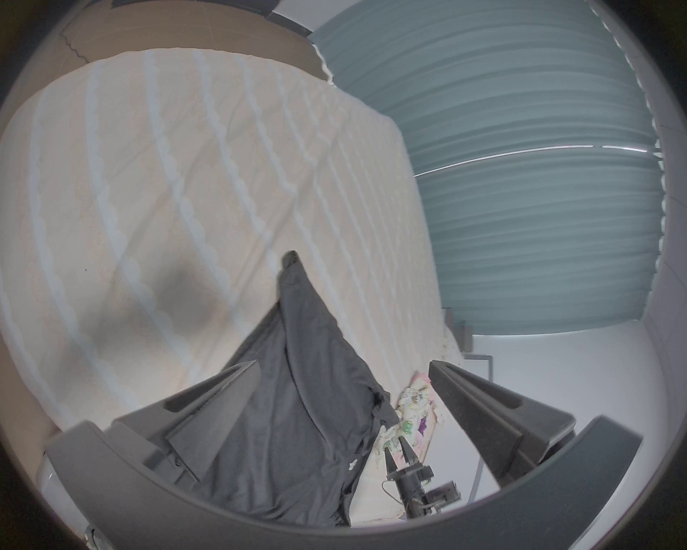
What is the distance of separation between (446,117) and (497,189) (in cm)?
62.3

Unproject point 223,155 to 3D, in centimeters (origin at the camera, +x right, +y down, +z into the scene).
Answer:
(-14.7, -14.7, 18.1)

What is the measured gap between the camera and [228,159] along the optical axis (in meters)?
0.187

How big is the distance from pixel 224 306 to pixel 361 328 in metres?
0.289

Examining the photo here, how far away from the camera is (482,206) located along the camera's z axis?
1.135m

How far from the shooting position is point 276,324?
22.3 centimetres

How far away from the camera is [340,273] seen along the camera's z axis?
1.154 feet

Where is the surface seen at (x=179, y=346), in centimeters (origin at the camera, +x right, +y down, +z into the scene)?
(-15.9, 7.0, 13.7)

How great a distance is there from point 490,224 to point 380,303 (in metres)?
1.321

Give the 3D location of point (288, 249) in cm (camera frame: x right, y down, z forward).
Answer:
(-7.7, -3.6, 25.9)

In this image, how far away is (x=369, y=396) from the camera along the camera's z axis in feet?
1.306

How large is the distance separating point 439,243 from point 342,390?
1.497m

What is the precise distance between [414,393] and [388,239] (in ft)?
1.928

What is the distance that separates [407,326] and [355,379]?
36.8 cm

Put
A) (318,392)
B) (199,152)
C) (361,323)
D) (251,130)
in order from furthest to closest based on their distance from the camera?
(361,323) → (318,392) → (251,130) → (199,152)

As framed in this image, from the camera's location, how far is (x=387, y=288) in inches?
20.54

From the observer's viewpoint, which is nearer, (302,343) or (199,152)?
(199,152)

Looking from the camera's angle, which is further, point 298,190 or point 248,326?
point 298,190

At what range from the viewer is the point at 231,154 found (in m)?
0.189

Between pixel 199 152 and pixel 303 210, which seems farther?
pixel 303 210

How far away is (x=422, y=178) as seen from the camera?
1265mm

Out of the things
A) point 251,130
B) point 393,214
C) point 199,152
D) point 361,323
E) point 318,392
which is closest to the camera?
point 199,152

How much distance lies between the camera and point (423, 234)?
3.278ft
